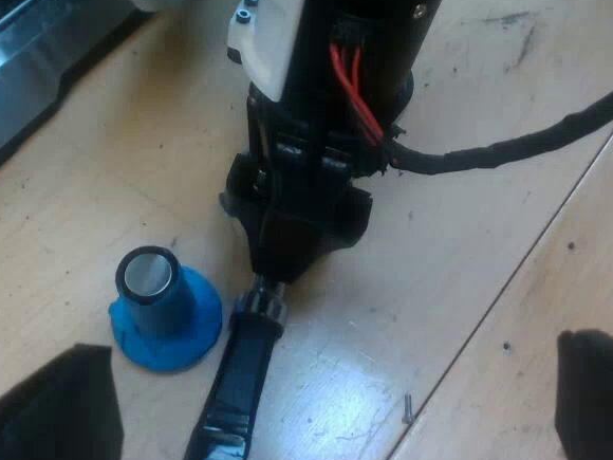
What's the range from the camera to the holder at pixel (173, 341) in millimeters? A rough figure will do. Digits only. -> 290
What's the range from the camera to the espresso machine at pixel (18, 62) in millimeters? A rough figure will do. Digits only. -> 306
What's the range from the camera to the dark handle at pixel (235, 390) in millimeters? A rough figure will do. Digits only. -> 280
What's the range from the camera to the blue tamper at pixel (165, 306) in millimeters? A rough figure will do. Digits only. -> 254
